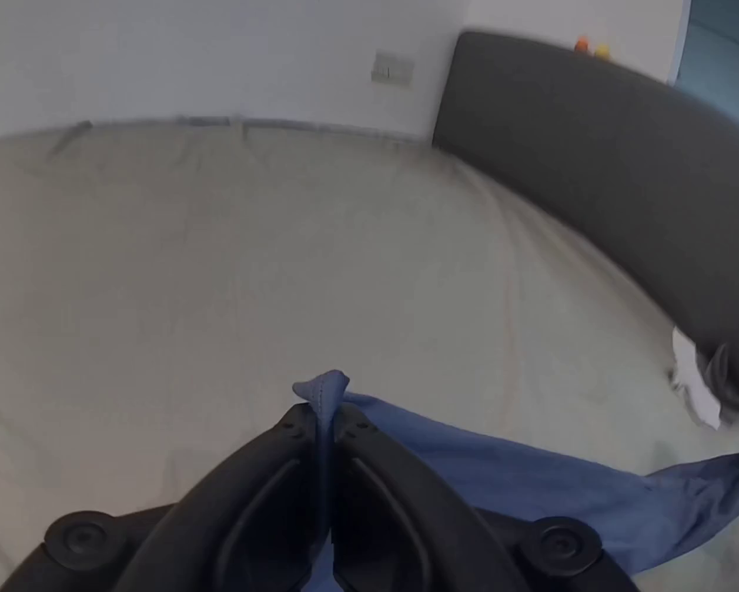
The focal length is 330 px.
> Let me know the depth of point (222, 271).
15.9 inches
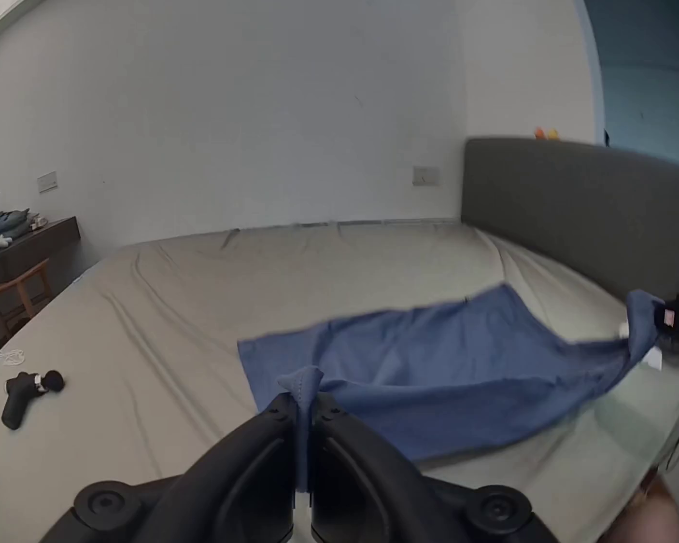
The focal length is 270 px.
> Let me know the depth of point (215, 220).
50.1 inches
